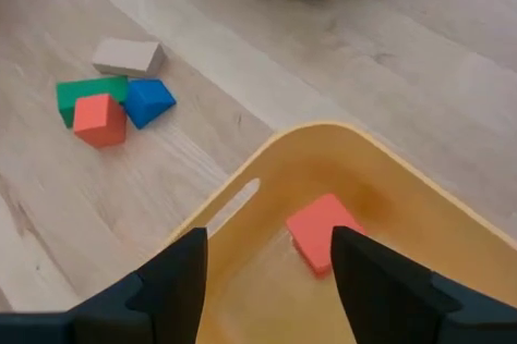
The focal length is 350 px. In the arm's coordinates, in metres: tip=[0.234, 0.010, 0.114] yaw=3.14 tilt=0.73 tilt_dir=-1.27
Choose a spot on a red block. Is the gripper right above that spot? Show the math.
Red block: pixel (322, 233)
Spot straight below the gripper: (301, 270)
Offset right in the image ≈ 0.016 m
Offset up in the image ≈ 0.015 m
Image right, in the arm's axes = (cos(yaw), sin(yaw)) = (cos(3.14), sin(3.14)) = (-1.000, 0.002)
Image up, in the arm's axes = (-sin(yaw), cos(yaw)) = (-0.002, -1.000)
Move = offset right · image right + offset up · image up = 0.016 · (-1.000, 0.002) + 0.015 · (-0.002, -1.000) = (-0.016, -0.015) m
Target = tip + move = (0.234, 0.010) + (-0.016, -0.015) = (0.218, -0.005) m
Length of the move = √((-0.016)² + (-0.015)²) = 0.022 m
Lined up (within 0.02 m)? 0.022 ≥ 0.02, so no
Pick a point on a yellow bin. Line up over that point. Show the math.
Yellow bin: pixel (407, 200)
Spot straight below the gripper: (301, 270)
Offset right in the image ≈ 0.057 m
Offset up in the image ≈ 0.028 m
Image right, in the arm's axes = (cos(yaw), sin(yaw)) = (cos(3.14), sin(3.14)) = (-1.000, 0.002)
Image up, in the arm's axes = (-sin(yaw), cos(yaw)) = (-0.002, -1.000)
Move = offset right · image right + offset up · image up = 0.057 · (-1.000, 0.002) + 0.028 · (-0.002, -1.000) = (-0.057, -0.028) m
Target = tip + move = (0.234, 0.010) + (-0.057, -0.028) = (0.177, -0.018) m
Length of the move = √((-0.057)² + (-0.028)²) = 0.064 m
Lined up already (within 0.02 m)? 0.064 ≥ 0.02, so no
